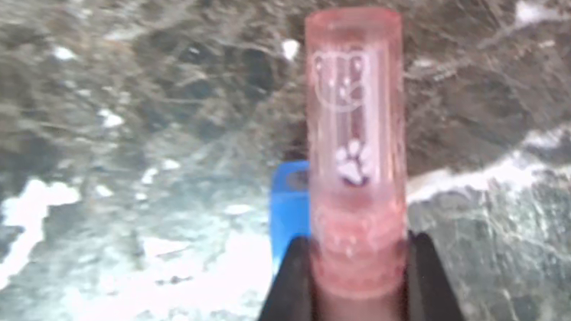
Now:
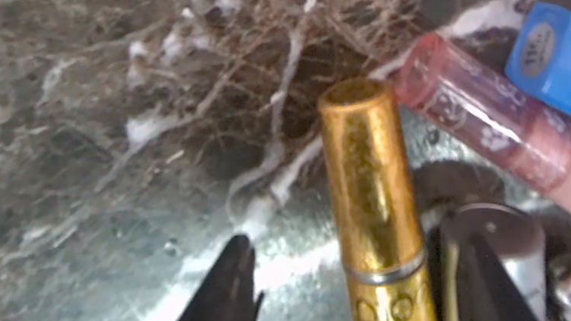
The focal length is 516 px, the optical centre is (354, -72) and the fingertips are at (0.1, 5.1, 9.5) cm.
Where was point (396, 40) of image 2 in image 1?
out of view
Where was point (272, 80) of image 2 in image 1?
out of view
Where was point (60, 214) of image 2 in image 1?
[447, 55]
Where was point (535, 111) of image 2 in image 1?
out of view
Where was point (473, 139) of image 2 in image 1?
out of view
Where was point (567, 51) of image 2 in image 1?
out of view
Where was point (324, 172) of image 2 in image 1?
out of view
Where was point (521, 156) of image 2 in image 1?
out of view
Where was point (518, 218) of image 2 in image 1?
out of view
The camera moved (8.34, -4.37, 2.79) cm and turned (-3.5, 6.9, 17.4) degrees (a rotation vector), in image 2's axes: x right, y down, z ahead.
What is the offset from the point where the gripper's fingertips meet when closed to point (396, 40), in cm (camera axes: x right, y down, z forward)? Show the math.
Match in image 1: out of view, so can't triangulate
Depth ~ 12.8 cm
Right of the camera ~ 1.0 cm
Down from the camera ~ 2.6 cm
Offset = (right, down, depth) - fingertips = (1.0, 2.6, 12.8) - (0.1, 5.1, 9.5) = (0.9, -2.5, 3.3) cm
Between the fingers? no
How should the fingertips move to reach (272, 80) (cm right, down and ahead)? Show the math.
Match in image 1: out of view, so can't triangulate
Depth ~ 12.4 cm
Right of the camera ~ -2.0 cm
Down from the camera ~ 3.4 cm
Offset = (right, down, depth) - fingertips = (-2.0, 3.4, 12.4) - (0.1, 5.1, 9.5) = (-2.1, -1.7, 2.9) cm
Between the fingers? no
